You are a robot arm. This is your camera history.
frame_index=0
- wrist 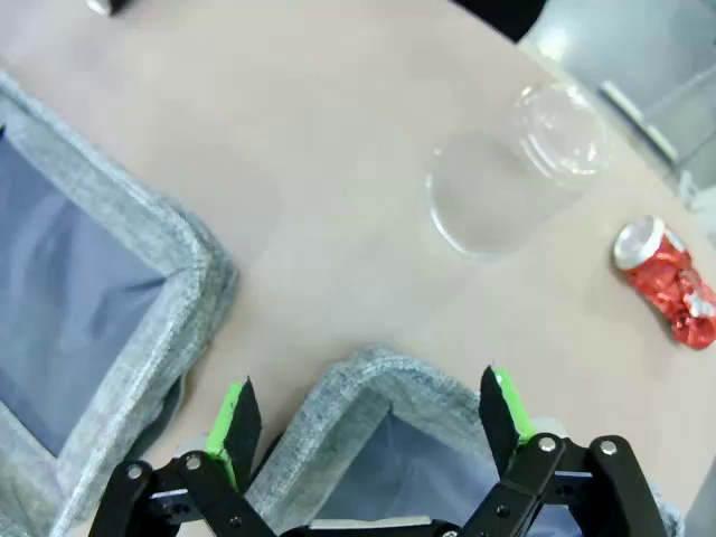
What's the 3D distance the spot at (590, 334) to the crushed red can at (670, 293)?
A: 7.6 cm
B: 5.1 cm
A
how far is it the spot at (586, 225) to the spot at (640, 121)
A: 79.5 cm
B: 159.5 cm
B
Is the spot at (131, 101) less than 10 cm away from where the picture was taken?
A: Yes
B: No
B
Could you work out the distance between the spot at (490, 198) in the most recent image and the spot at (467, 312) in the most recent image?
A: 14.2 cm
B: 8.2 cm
B
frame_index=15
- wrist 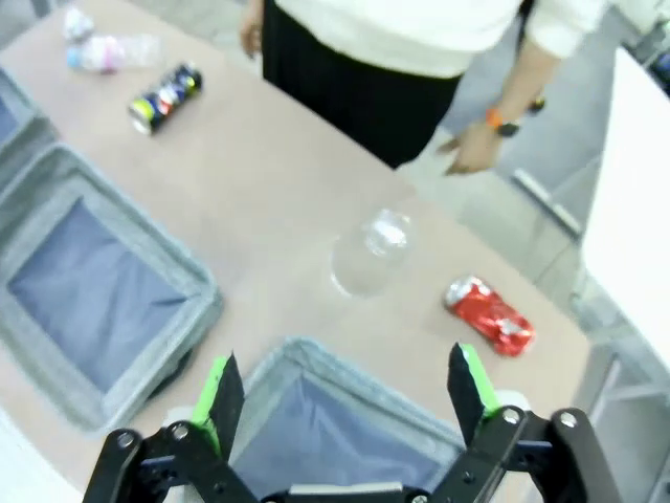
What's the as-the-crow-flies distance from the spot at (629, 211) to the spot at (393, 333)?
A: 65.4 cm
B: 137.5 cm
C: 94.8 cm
A
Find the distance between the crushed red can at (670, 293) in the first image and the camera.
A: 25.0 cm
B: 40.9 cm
A
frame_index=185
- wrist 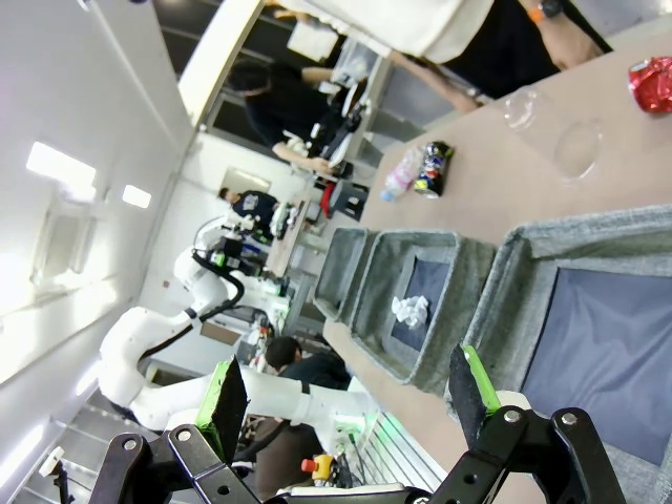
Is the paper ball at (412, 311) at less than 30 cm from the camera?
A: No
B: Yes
A
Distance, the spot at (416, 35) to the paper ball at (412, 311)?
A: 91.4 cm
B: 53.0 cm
B
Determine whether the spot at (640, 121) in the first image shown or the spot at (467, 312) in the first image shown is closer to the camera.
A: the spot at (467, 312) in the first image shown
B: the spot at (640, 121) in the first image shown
A
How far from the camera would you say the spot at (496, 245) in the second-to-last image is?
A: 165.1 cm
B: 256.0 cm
A
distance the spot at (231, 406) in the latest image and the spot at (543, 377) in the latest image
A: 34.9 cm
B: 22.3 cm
A
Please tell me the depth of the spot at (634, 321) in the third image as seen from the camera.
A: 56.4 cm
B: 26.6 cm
B
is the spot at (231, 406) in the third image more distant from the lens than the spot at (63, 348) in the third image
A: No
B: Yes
A
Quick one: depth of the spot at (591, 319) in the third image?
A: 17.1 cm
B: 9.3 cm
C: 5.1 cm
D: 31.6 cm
D
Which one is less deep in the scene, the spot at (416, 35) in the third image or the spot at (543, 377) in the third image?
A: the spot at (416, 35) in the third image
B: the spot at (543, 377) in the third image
B
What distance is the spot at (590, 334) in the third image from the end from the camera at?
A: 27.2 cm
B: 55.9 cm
A
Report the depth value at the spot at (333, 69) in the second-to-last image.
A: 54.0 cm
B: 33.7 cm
A
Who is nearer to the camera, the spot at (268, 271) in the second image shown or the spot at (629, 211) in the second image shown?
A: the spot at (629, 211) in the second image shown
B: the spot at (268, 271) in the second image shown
B
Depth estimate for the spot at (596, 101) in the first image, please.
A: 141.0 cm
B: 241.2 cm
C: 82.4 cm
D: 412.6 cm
A
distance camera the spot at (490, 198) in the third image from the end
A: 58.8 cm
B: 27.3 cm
B
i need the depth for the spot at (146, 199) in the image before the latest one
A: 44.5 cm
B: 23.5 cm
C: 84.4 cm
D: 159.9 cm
A
